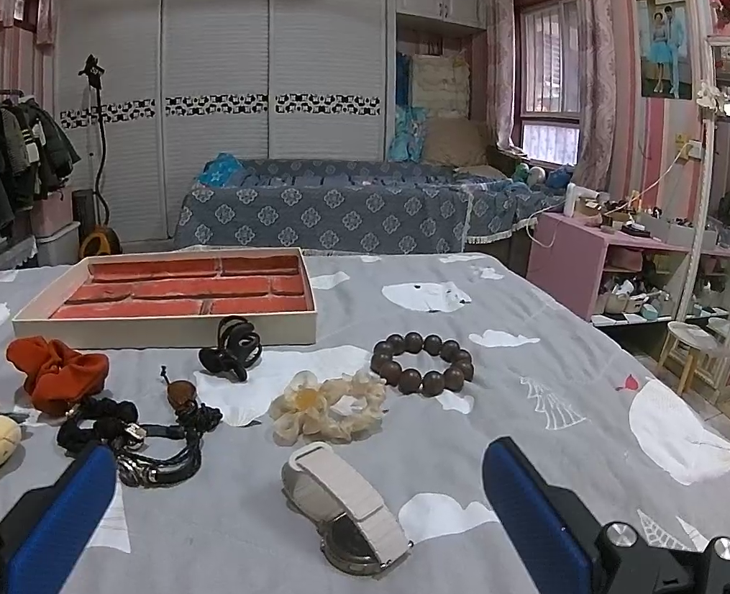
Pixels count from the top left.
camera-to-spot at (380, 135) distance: 370 cm.
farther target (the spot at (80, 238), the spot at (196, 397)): The spot at (80, 238).
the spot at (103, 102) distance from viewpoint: 299 cm.
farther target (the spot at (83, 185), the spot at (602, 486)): The spot at (83, 185).
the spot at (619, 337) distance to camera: 217 cm.
